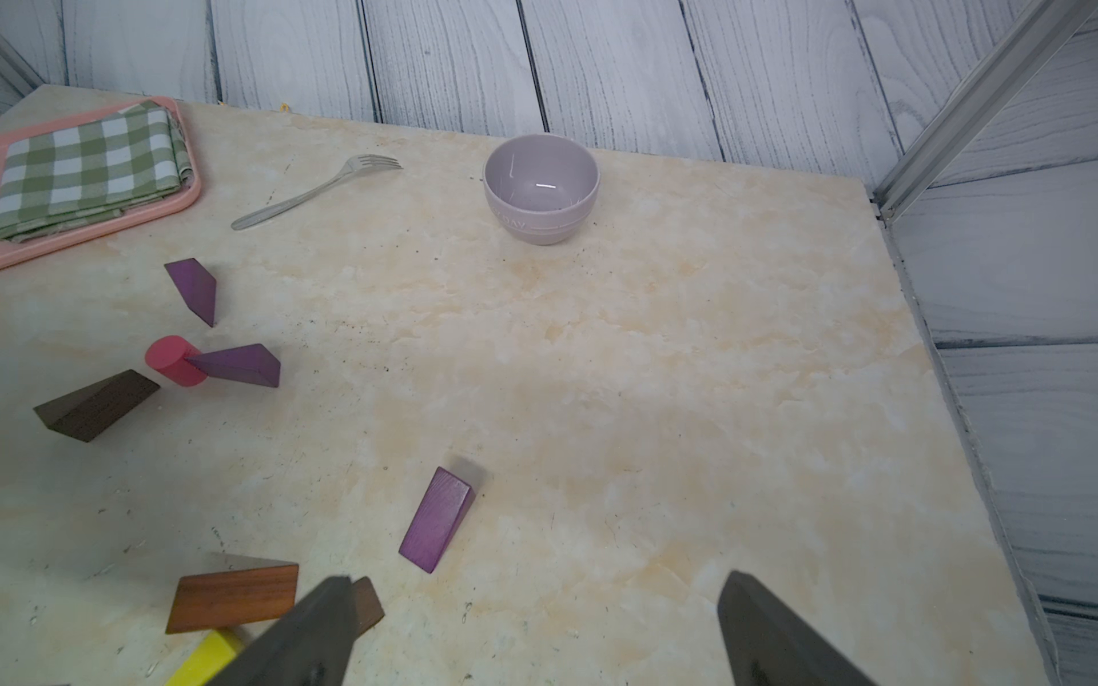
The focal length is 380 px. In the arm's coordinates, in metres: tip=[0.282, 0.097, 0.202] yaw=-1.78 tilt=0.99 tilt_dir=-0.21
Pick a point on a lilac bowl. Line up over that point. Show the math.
Lilac bowl: pixel (539, 170)
Spot straight below the gripper: (540, 596)
Gap right in the picture ≈ -0.006 m
Gap up in the picture ≈ 0.366 m
Picture right, in the arm's axes = (cos(yaw), sin(yaw)) = (cos(-1.78), sin(-1.78)) = (-0.208, -0.978)
Picture up, in the arm's axes = (-sin(yaw), cos(yaw)) = (0.978, -0.208)
Move = gap right * picture right + gap up * picture up = -0.006 * (-0.208, -0.978) + 0.366 * (0.978, -0.208) = (0.359, -0.070) m
New position = tip + move = (0.282, 0.097) + (0.359, -0.070) = (0.641, 0.027) m
Distance to move = sqrt(0.359^2 + (-0.070)^2) = 0.366 m
Lined up before the move (within 0.02 m)? 0.366 >= 0.02, so no
